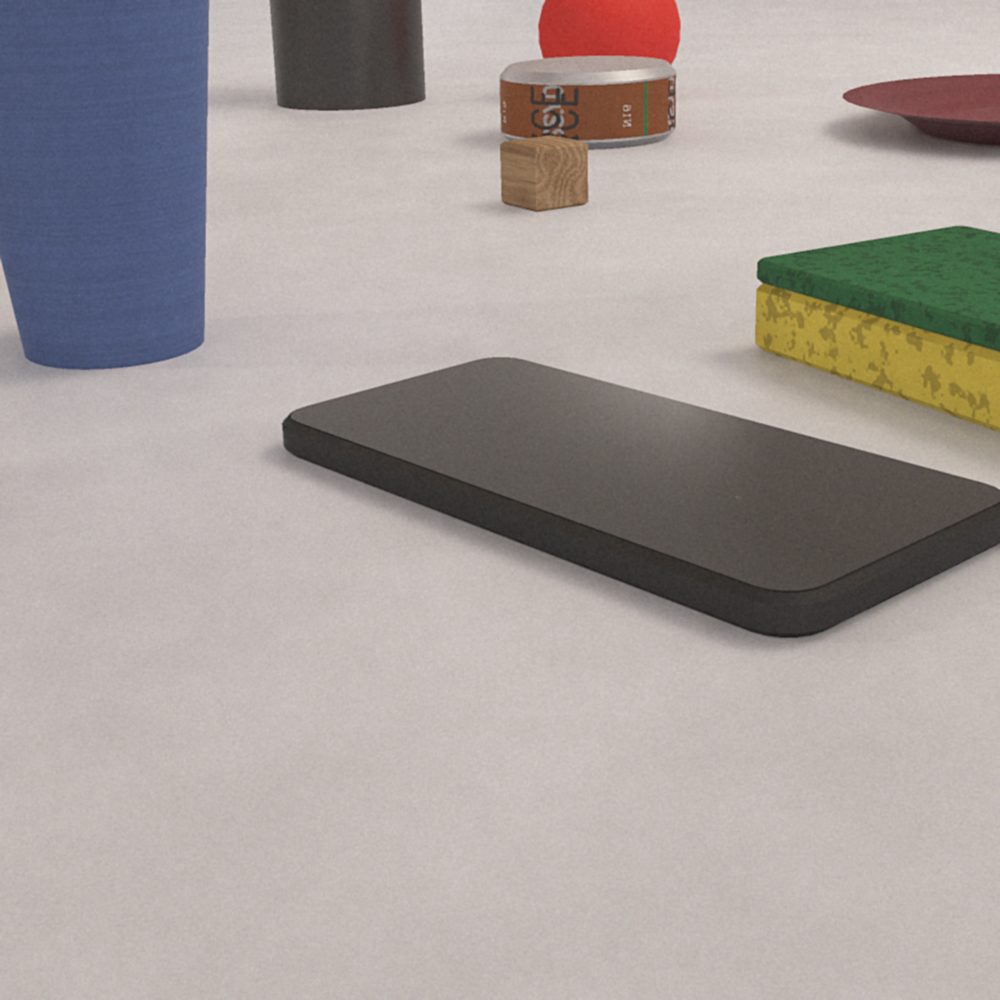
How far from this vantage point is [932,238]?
0.436 m

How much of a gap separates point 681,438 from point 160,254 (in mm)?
160

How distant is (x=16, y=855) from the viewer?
0.210 meters

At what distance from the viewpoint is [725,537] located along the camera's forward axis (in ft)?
0.931

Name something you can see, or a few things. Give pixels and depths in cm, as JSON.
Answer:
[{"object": "phone", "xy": [656, 490], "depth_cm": 30.7}]

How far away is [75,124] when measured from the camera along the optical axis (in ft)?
1.307

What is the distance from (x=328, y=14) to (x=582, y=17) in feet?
0.463

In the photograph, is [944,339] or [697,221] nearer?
[944,339]

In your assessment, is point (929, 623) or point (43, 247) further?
point (43, 247)

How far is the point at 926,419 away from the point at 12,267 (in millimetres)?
234

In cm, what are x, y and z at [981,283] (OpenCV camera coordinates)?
(11.5, -5.1, 38.6)

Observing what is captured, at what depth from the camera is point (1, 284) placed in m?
0.526

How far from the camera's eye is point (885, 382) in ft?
1.261

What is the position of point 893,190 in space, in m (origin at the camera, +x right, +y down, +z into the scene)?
(0.154, -0.122, 0.638)

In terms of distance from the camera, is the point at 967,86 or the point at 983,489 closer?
the point at 983,489

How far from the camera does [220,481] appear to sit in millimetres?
343

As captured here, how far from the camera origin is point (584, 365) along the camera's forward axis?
0.418m

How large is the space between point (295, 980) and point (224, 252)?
410 millimetres
